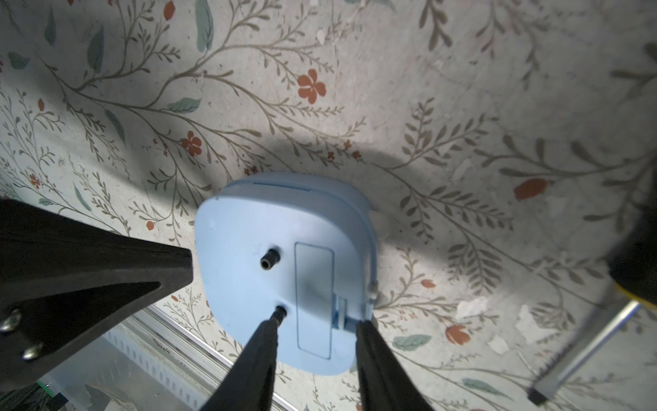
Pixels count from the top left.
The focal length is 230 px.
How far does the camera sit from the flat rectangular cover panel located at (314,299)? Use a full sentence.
The distance between the lens and the flat rectangular cover panel located at (314,299) is 0.108 meters.
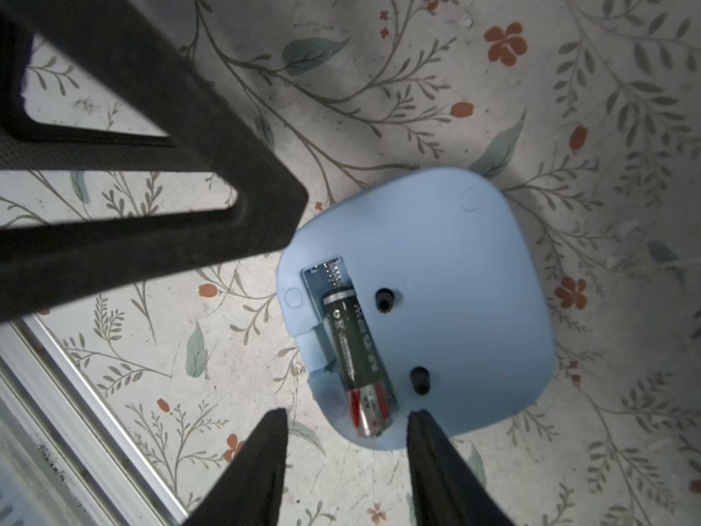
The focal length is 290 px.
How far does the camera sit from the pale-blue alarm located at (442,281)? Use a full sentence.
The distance between the lens and the pale-blue alarm located at (442,281) is 0.099 meters.
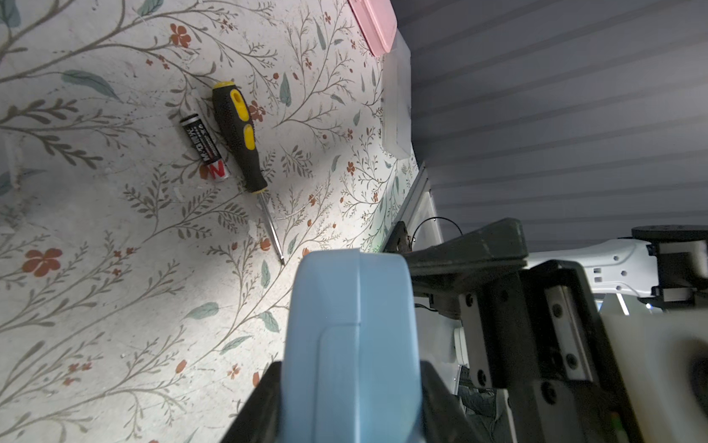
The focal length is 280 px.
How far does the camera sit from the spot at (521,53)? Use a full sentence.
The distance between the lens and the spot at (521,53) is 0.479 meters.
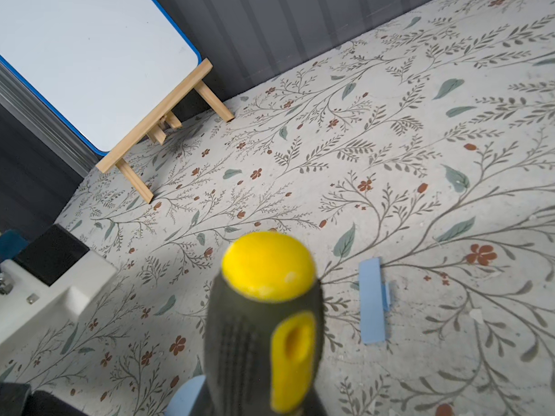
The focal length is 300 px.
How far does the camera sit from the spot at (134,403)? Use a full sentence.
The distance between the lens and the spot at (134,403) is 0.260 meters.
